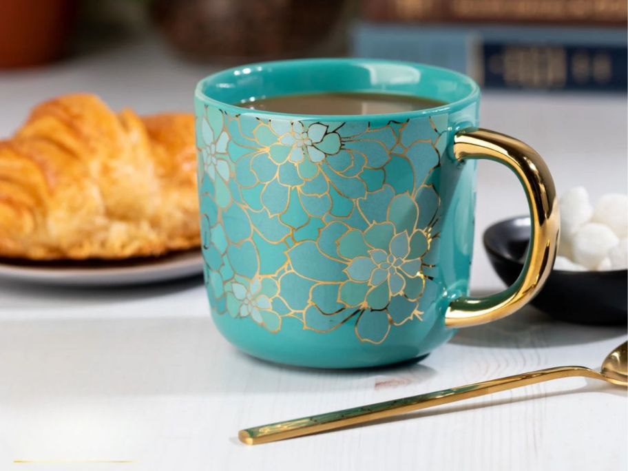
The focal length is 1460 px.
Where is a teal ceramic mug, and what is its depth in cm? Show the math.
Pixel: (352, 213)
Edge pixels: (198, 189), (553, 241)
Apparent span = √((553 - 198)² + (241 - 189)²) = 359 px
Physical span ≈ 11.4 cm
Depth = focal length × physical span / apparent span = 1460 × 11.4 / 359 = 46.4 cm
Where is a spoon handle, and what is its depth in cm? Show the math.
Pixel: (403, 405)
Edge pixels: (241, 438), (596, 372)
Apparent span = √((596 - 241)² + (438 - 372)²) = 361 px
Physical span ≈ 11.2 cm
Depth = focal length × physical span / apparent span = 1460 × 11.2 / 361 = 45.3 cm
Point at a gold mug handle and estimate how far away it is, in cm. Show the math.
Pixel: (538, 226)
Edge pixels: (504, 317), (516, 139)
Apparent span = √((516 - 504)² + (317 - 139)²) = 178 px
Physical span ≈ 5.6 cm
Depth = focal length × physical span / apparent span = 1460 × 5.6 / 178 = 45.9 cm
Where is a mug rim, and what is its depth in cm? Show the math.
Pixel: (326, 62)
Edge pixels: (196, 87), (479, 91)
Apparent span = √((479 - 196)² + (91 - 87)²) = 283 px
Physical span ≈ 9.5 cm
Depth = focal length × physical span / apparent span = 1460 × 9.5 / 283 = 49.0 cm
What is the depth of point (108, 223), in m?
0.557
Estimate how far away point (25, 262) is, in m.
0.564
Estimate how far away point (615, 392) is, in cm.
47.3
